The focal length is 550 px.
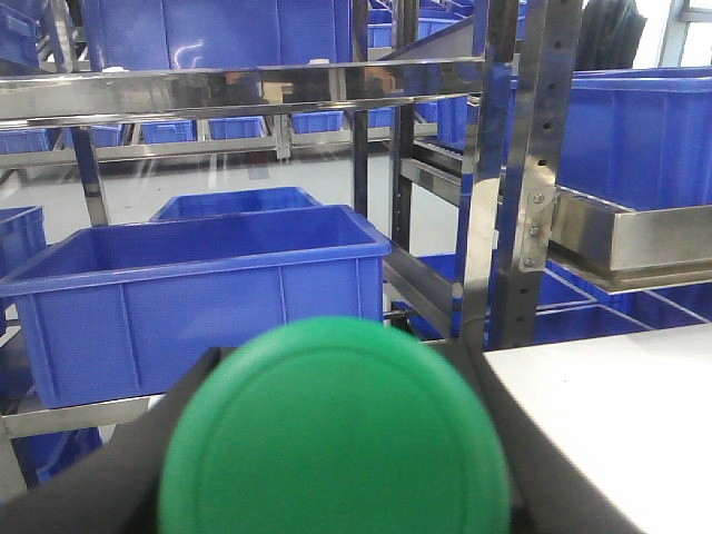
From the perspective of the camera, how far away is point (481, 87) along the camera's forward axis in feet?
2.105

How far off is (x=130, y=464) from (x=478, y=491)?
4.8 centimetres

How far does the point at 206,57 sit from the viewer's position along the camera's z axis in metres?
0.963

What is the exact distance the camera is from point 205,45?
3.134 feet

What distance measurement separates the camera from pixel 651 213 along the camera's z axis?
63.9 cm

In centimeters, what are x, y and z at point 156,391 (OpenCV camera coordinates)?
(-23.6, 18.9, 70.6)

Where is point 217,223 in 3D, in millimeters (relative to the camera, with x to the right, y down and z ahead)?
(-222, -35, 989)

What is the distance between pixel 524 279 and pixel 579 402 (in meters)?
0.228

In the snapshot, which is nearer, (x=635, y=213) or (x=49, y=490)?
(x=49, y=490)

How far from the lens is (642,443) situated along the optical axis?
1.816ft

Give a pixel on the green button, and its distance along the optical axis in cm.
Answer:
[334, 445], 7.4 cm

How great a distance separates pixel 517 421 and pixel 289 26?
38.25 inches

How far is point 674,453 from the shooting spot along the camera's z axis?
0.540m

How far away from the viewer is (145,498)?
7.2cm

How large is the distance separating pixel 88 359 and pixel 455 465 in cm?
69.9

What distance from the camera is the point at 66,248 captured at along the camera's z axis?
0.840 m

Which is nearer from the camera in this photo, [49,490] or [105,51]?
[49,490]
